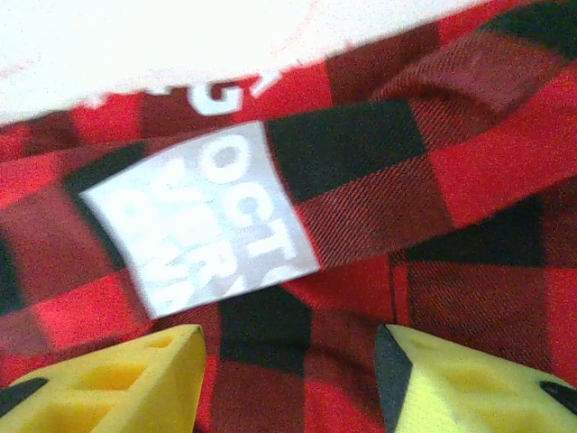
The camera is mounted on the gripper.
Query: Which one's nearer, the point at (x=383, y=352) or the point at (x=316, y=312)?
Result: point at (x=383, y=352)
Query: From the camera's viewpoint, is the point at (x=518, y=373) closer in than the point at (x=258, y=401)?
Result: Yep
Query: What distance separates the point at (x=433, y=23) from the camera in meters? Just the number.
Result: 0.119
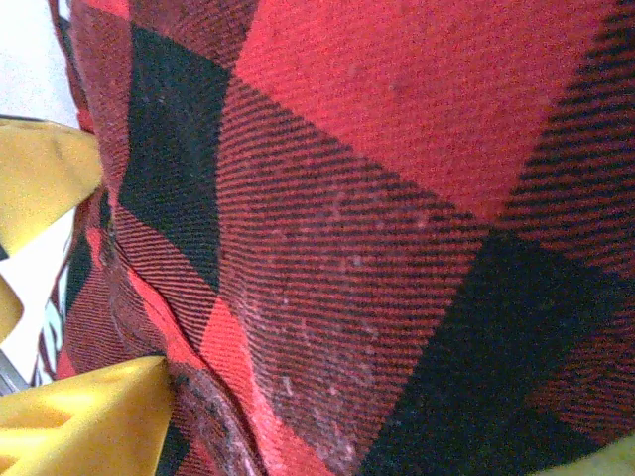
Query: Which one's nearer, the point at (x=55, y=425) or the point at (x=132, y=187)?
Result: point at (x=55, y=425)
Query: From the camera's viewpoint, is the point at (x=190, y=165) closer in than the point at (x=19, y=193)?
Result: Yep
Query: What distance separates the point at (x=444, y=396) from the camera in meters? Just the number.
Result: 0.052
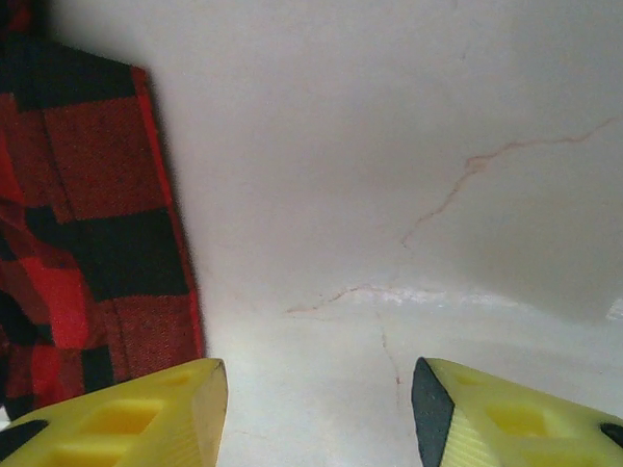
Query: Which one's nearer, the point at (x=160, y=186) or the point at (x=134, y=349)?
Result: point at (x=160, y=186)
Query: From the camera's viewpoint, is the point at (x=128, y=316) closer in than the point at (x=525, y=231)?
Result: Nope
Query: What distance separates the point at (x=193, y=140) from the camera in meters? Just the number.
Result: 0.135
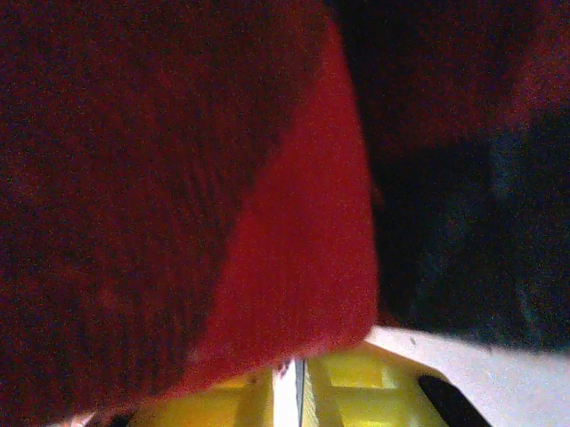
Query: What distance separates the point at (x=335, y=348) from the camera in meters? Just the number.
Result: 0.072
